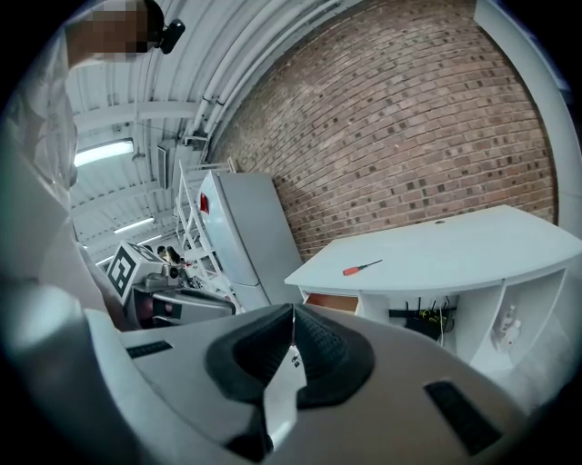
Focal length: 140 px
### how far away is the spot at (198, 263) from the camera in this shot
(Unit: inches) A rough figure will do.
72 in.

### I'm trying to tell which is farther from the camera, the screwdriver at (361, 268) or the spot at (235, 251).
The spot at (235, 251) is deeper.

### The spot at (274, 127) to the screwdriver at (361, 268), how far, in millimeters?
1355 mm or so.

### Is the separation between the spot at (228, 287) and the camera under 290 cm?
yes

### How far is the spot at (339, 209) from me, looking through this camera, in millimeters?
Approximately 984 mm.

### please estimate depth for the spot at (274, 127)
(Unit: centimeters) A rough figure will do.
It's about 108 cm away.

